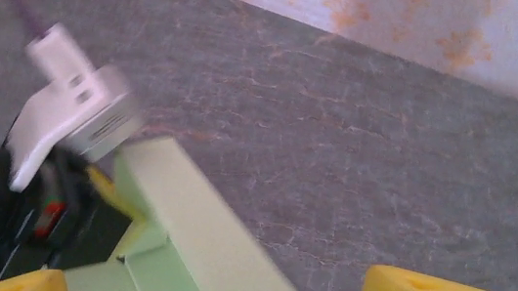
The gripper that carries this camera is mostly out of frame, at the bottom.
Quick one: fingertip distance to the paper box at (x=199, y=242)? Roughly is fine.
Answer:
I'd put it at 0.08 m.
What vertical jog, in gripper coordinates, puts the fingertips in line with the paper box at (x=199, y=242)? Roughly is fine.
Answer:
Move 0.04 m down.
